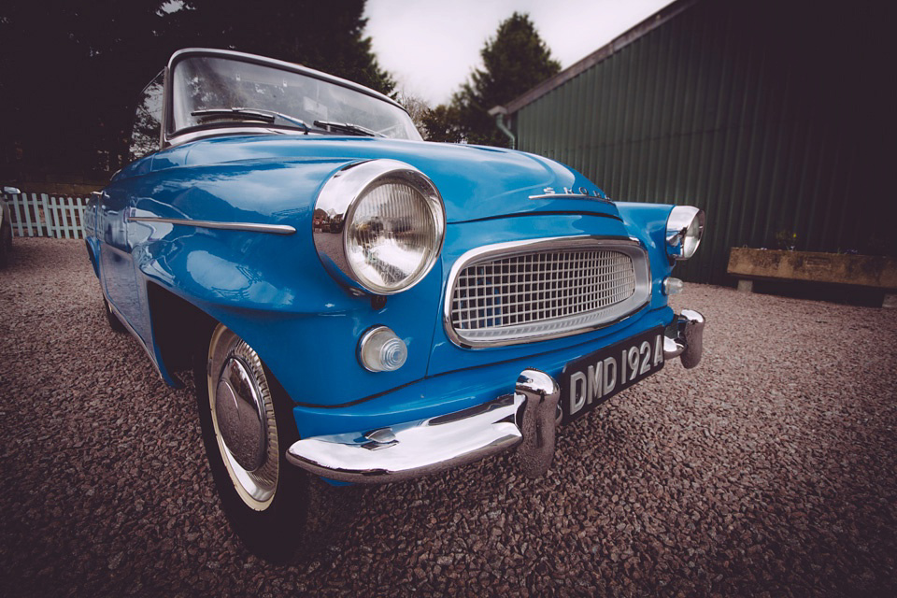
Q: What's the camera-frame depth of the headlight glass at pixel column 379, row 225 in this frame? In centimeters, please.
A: 88.3 centimeters.
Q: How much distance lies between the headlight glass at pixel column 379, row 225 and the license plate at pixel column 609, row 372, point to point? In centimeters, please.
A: 67.0 centimeters.
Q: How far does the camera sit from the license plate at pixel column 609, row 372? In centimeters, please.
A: 120.2 centimeters.
